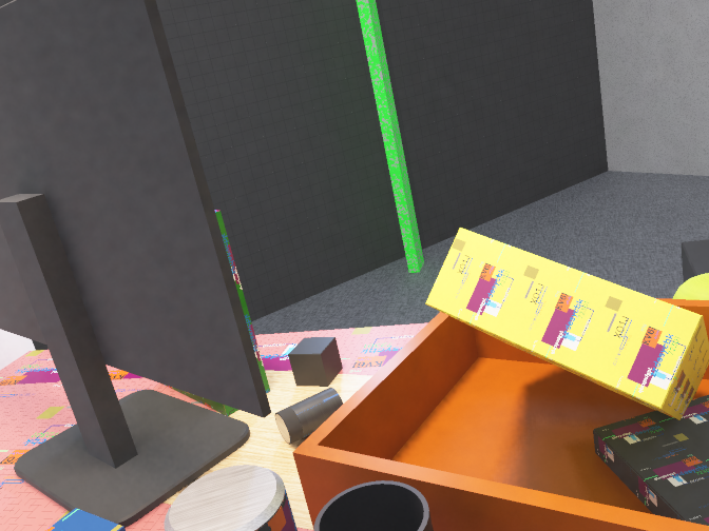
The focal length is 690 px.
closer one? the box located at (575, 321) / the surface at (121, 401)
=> the box located at (575, 321)
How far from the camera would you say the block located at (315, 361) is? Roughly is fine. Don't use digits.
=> seventy-five centimetres
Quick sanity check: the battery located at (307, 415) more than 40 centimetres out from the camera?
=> yes
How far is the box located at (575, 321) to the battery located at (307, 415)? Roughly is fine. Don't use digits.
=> thirty-one centimetres
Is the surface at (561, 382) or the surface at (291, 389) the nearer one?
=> the surface at (561, 382)
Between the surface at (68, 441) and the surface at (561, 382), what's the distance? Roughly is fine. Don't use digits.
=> fifty-two centimetres
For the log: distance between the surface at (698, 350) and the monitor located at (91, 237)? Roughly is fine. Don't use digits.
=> forty-seven centimetres
